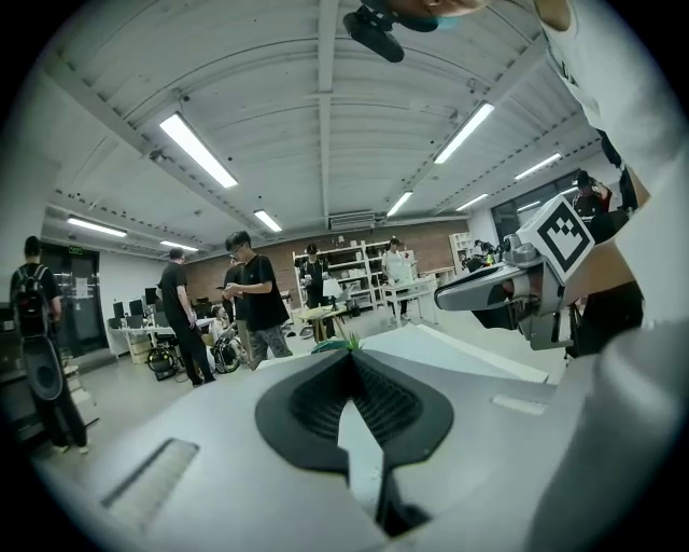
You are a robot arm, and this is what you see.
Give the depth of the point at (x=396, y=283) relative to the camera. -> Close to 257 centimetres.
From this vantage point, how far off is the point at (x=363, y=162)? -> Depth: 229 centimetres.
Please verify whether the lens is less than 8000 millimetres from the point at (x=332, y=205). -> Yes
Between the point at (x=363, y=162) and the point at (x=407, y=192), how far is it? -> ~116 centimetres
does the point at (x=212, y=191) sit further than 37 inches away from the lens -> Yes
